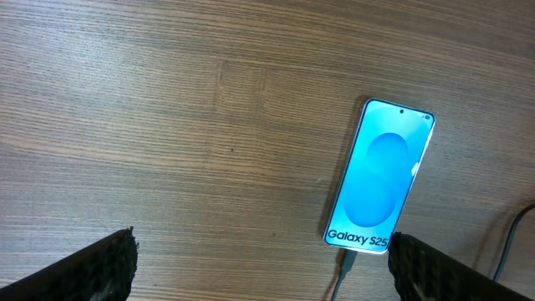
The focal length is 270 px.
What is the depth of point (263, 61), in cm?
22.7
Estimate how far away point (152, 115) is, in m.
0.227
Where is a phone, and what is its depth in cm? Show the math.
Position in the image: (394, 130)
Edge pixels: (357, 250), (402, 105)
Size in pixels = √((402 - 357)² + (250 - 105)²) = 152 px
Real size ≈ 14.6 cm
Depth = focal length × real size / size in pixels = 270 × 14.6 / 152 = 25.9 cm
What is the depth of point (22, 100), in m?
0.213
